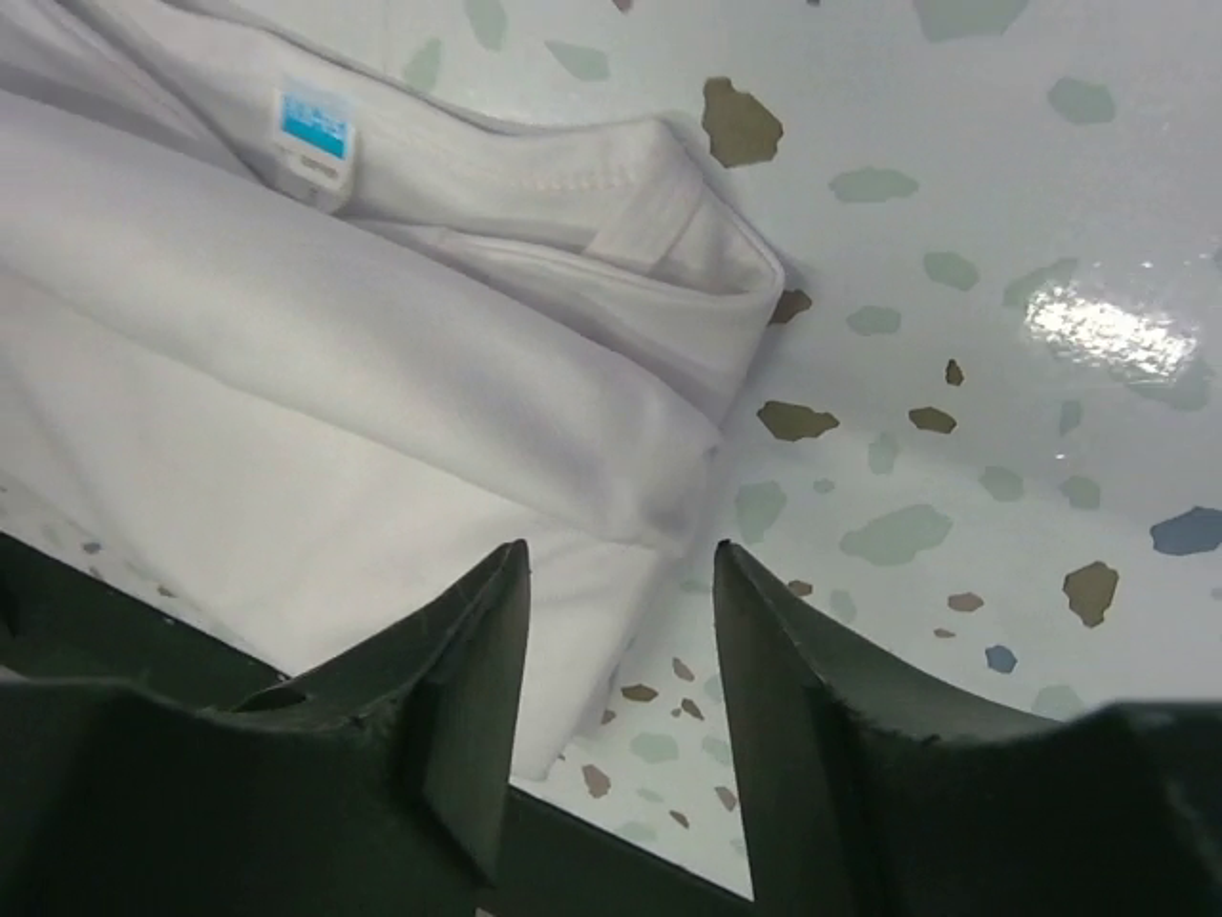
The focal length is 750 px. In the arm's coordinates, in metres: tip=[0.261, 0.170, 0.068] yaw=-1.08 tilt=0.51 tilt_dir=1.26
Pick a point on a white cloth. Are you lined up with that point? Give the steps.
White cloth: at (287, 383)
Spot straight below the gripper: (656, 504)
Gap right in the image ≈ -0.086 m
Gap up in the image ≈ 0.022 m
Image right, in the arm's axes = (cos(yaw), sin(yaw)) = (cos(-1.08), sin(-1.08)) = (0.471, -0.882)
Image up, in the arm's axes = (-sin(yaw), cos(yaw)) = (0.882, 0.471)
Move = gap right × image right + gap up × image up = -0.086 × (0.471, -0.882) + 0.022 × (0.882, 0.471) = (-0.021, 0.086) m
New position = tip + move = (0.261, 0.170) + (-0.021, 0.086) = (0.240, 0.256) m
Length of the move = √((-0.021)² + 0.086²) = 0.089 m
Lined up (within 0.02 m)? 0.089 ≥ 0.02, so no
